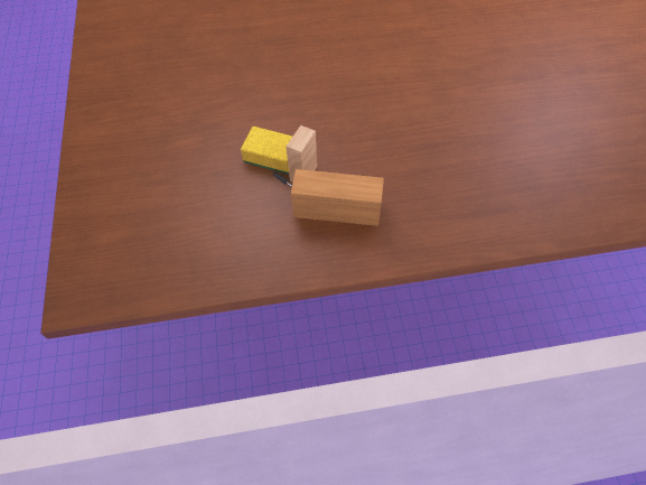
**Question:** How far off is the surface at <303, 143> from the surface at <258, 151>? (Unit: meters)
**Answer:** Around 0.112 meters

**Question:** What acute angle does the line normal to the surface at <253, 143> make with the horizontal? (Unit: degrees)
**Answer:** Around 90°

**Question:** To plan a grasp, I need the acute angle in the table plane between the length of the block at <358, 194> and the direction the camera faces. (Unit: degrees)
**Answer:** Around 80°

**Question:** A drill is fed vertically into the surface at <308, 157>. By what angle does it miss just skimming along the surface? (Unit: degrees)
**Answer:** Around 0°

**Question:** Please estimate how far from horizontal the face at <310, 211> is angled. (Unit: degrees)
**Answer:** Around 90°

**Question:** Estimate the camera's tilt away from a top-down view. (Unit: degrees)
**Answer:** Around 29°

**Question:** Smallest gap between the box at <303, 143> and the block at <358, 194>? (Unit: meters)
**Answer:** Around 0.016 meters

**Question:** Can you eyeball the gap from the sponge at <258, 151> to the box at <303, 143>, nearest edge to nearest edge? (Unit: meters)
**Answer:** Around 0.010 meters

